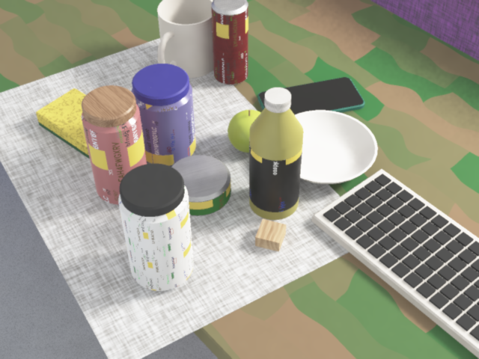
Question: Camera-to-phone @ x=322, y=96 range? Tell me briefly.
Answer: Estimated at 111.0 centimetres.

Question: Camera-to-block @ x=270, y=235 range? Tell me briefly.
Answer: Estimated at 91.0 centimetres.

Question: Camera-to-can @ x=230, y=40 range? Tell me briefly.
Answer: Estimated at 107.9 centimetres.

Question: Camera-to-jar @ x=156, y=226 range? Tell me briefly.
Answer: Estimated at 78.5 centimetres.

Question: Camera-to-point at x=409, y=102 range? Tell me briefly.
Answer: Estimated at 111.2 centimetres.

